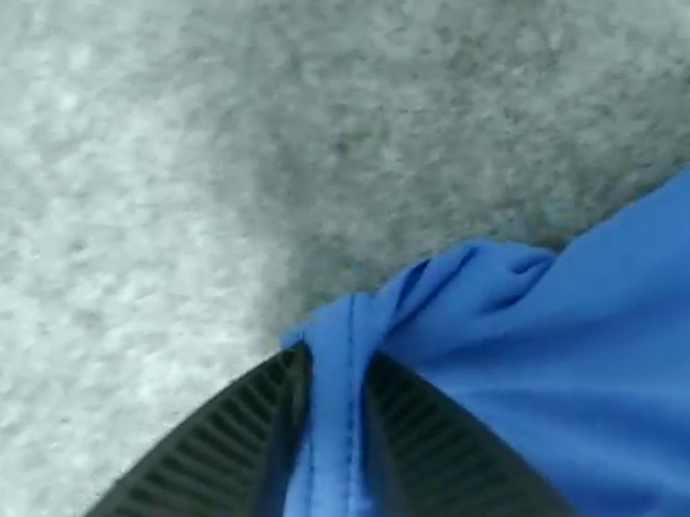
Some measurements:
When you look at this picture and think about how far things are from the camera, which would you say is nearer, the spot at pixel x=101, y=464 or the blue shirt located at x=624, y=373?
the blue shirt located at x=624, y=373

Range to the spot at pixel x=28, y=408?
0.156 meters

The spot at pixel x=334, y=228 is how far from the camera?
0.138 meters

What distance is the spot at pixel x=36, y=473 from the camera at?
0.162 meters

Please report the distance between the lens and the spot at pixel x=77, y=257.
0.143 meters

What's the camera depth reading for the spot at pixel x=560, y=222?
0.135 meters

